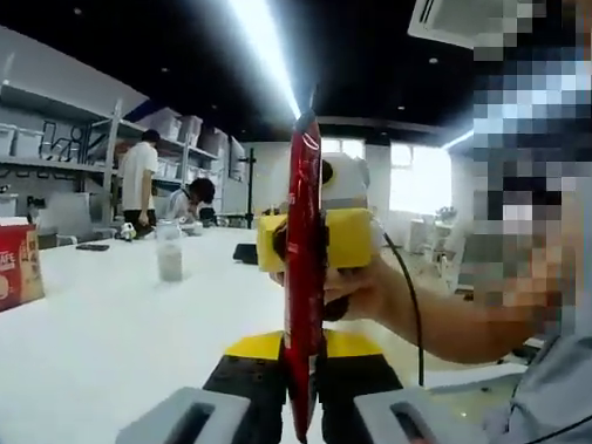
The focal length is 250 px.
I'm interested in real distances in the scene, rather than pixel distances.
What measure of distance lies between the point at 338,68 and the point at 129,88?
116.40 inches

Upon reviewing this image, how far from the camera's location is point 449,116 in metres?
3.412

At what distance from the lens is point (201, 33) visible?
1.910 meters

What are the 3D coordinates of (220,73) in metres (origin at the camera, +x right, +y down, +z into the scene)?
(-1.060, -2.033, 2.838)

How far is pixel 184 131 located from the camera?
344.3 cm

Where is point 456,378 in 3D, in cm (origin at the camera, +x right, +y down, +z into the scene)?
(30.3, 30.7, 32.6)

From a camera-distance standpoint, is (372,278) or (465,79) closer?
(372,278)

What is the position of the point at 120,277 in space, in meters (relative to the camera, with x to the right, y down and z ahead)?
(-0.515, 0.161, 0.573)

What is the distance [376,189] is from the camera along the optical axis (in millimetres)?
4967

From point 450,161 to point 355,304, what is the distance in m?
5.472

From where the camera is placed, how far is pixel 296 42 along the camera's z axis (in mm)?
2207

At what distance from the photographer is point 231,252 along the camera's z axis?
1.078 m

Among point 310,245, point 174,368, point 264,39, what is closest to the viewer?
point 310,245

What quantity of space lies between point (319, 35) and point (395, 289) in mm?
2694

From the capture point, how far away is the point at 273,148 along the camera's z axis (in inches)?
215.20

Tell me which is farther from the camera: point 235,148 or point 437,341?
point 235,148

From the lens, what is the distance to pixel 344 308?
21.8 cm

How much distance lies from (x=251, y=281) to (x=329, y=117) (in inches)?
171.67

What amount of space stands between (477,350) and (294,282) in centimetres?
27.7

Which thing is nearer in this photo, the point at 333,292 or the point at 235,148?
the point at 333,292

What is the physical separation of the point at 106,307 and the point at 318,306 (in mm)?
525

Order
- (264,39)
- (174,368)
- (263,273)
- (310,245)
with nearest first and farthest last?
1. (310,245)
2. (174,368)
3. (263,273)
4. (264,39)

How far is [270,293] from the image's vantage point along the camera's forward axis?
604 mm
